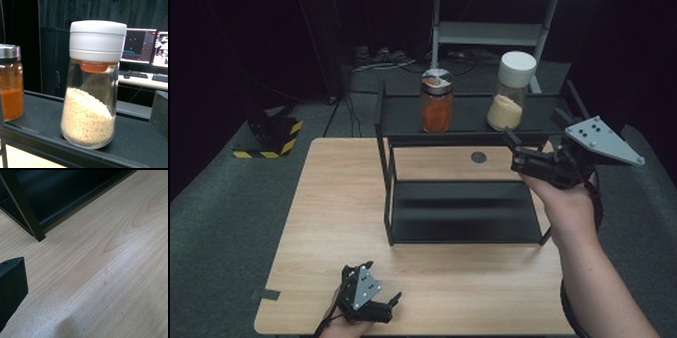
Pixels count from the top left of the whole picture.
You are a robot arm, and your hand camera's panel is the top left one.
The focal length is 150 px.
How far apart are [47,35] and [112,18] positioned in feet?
3.704

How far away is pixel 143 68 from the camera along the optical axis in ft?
5.943

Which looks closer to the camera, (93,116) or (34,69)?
(93,116)

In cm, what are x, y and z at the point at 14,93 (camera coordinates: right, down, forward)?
(-10.2, 1.4, 21.1)

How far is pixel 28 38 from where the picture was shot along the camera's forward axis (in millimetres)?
1258

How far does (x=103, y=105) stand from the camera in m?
0.179

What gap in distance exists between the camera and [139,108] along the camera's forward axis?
1.705 metres

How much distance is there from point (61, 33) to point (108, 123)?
1487 millimetres

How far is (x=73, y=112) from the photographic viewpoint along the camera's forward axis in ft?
0.597

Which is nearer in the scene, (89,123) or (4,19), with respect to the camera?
(89,123)

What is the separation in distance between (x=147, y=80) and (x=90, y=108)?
140.0 centimetres

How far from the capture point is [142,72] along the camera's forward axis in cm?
181.7

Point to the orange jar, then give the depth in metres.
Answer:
[1,84], 0.197 metres

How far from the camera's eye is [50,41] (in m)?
1.469

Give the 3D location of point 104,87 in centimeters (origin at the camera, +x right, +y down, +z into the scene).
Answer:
(2.2, 0.3, 17.5)

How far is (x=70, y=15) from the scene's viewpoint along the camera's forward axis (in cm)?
216.0

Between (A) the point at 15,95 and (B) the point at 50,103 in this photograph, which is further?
(B) the point at 50,103

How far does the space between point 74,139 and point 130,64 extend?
1773 millimetres
